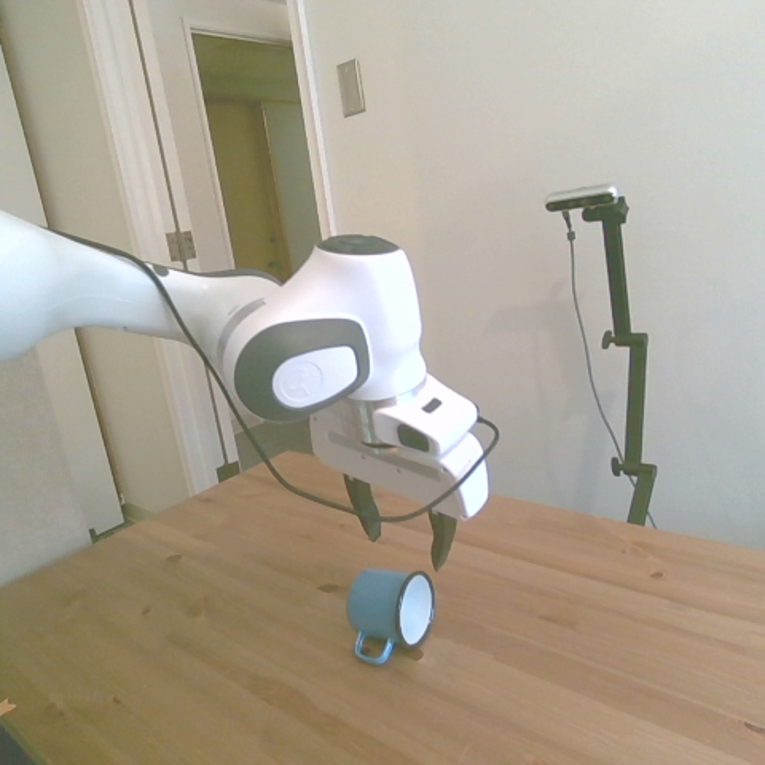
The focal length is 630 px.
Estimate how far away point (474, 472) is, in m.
0.565
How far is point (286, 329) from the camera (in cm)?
48.0
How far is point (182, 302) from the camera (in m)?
0.549
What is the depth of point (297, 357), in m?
0.479
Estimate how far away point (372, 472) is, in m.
0.639
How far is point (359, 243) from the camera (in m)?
0.518
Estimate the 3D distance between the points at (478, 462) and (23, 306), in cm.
37.6
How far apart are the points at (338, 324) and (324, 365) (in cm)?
3.4
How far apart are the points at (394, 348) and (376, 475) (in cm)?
16.2
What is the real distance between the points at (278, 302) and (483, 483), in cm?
24.8
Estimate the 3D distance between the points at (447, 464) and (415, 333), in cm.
11.7
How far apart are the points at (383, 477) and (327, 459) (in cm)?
7.7
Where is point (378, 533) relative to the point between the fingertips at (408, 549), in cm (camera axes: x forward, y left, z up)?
2.0, 3.3, 1.3
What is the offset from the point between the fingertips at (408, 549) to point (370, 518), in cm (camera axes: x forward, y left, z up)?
0.2, 4.2, 3.3
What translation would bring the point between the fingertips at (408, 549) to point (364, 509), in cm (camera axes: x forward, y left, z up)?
-0.3, 4.9, 4.4
